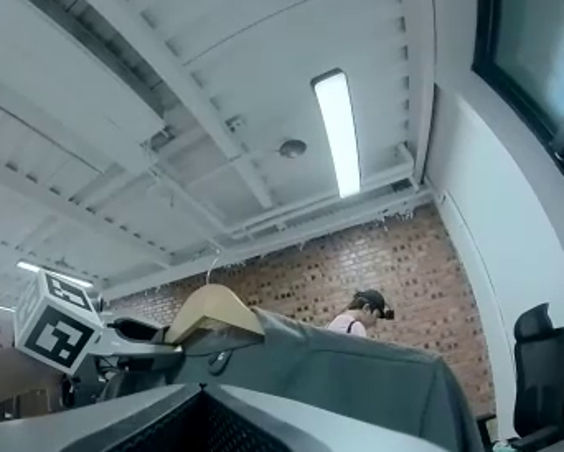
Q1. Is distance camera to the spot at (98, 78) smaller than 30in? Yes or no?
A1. no

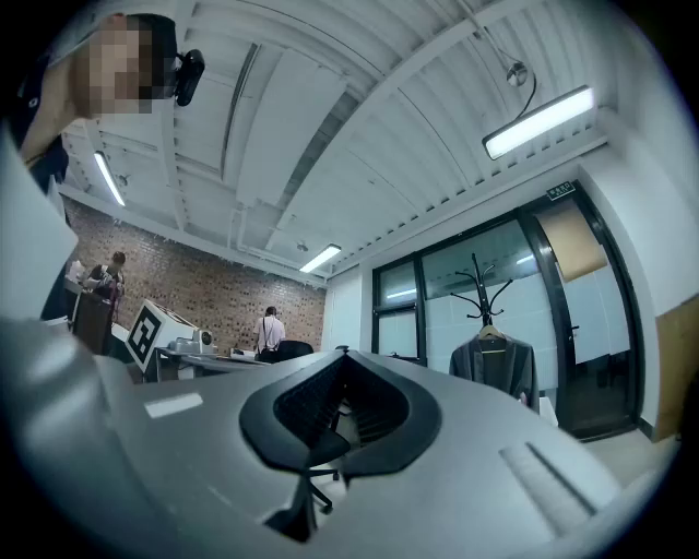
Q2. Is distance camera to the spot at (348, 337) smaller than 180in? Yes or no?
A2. yes

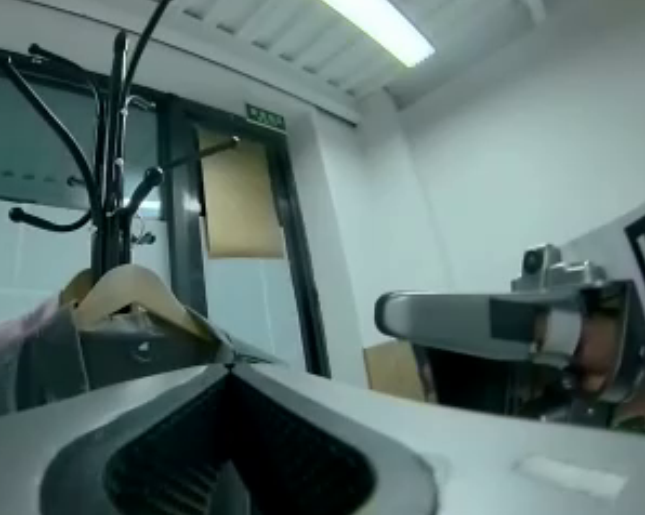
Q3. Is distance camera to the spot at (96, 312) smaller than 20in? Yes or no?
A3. yes

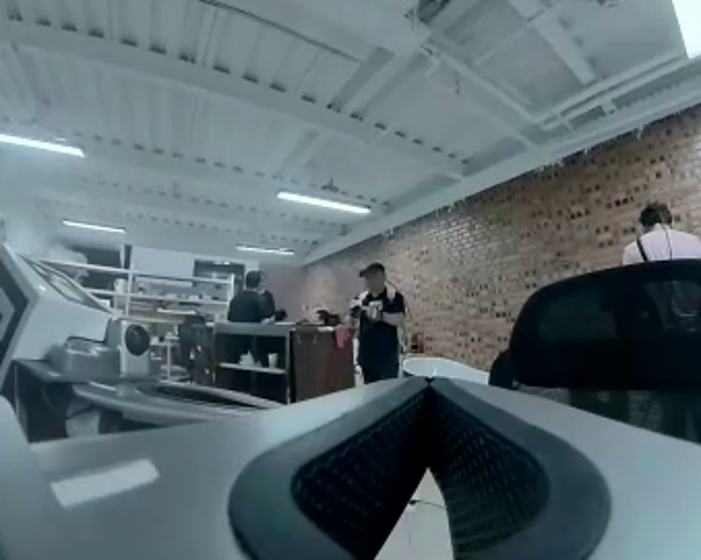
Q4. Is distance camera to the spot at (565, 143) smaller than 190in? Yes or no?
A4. yes

